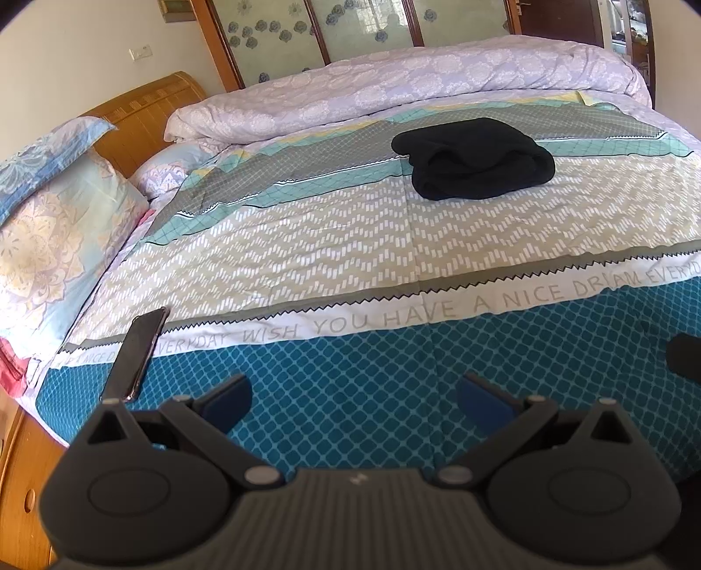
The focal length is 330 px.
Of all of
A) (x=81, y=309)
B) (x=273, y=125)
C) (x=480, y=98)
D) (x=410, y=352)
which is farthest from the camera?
(x=273, y=125)

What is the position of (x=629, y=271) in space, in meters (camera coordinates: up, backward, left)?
(0.031, -0.245, -0.274)

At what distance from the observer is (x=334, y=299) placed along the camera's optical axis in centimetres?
32.6

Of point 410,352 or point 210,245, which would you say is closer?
point 410,352

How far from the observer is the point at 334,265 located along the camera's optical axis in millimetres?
370

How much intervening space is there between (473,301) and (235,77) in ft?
7.82

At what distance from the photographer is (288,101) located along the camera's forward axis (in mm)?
996

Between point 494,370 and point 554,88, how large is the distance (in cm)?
103.0

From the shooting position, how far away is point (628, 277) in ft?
0.79

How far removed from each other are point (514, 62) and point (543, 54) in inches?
5.24

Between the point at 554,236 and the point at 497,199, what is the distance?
0.347 feet

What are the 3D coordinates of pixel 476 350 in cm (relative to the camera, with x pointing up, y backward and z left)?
(-3.8, -24.1, -9.2)

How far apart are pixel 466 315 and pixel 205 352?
265 mm

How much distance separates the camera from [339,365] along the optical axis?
264 millimetres

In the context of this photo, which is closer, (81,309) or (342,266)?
(342,266)

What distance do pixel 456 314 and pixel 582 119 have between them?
650 millimetres

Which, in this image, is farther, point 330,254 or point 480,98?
point 480,98

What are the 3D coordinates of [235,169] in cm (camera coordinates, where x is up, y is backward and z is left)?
(32.4, -71.4, 30.3)

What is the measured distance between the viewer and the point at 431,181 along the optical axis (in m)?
0.39

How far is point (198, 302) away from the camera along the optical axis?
39.4 centimetres

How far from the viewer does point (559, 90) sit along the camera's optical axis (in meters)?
0.72

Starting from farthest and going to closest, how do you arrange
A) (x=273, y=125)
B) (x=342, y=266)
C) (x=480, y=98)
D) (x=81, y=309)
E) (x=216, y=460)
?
(x=273, y=125), (x=480, y=98), (x=81, y=309), (x=342, y=266), (x=216, y=460)

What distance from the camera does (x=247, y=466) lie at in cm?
6.2
